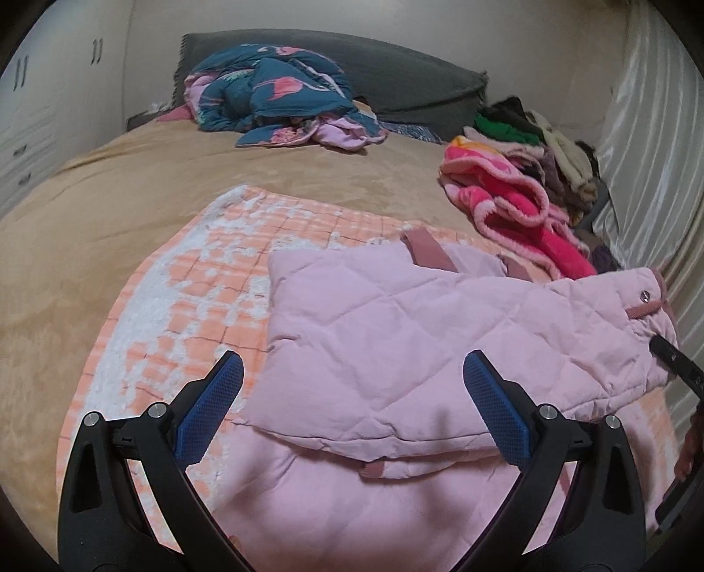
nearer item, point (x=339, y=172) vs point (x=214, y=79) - Point (x=339, y=172)
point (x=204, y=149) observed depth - 68.6 centimeters
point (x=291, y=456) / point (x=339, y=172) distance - 64.7 centimeters
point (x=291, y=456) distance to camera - 14.8 centimeters
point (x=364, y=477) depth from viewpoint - 14.7 centimeters
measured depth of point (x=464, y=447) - 13.2 centimeters
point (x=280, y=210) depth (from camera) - 44.2 centimeters
